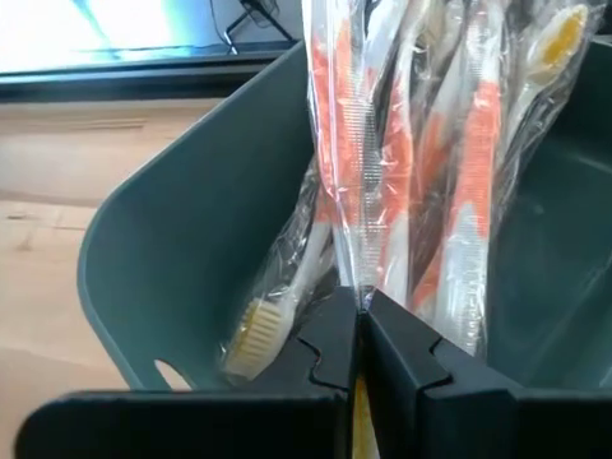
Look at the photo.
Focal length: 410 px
The depth at the spot at pixel x=467, y=158 is 12.0cm.
Comparing the spot at pixel x=434, y=348 with the spot at pixel x=77, y=366, the nearer to the camera is the spot at pixel x=434, y=348.
Of the two, the spot at pixel x=500, y=272 and the spot at pixel x=347, y=370, the one nearest the camera is the spot at pixel x=347, y=370.
Ranking the spot at pixel x=454, y=139 and the spot at pixel x=597, y=277 by depth, the farther comes out as the spot at pixel x=597, y=277.
The distance from the spot at pixel x=434, y=348 to the spot at pixel x=347, y=370 is 1.7cm.
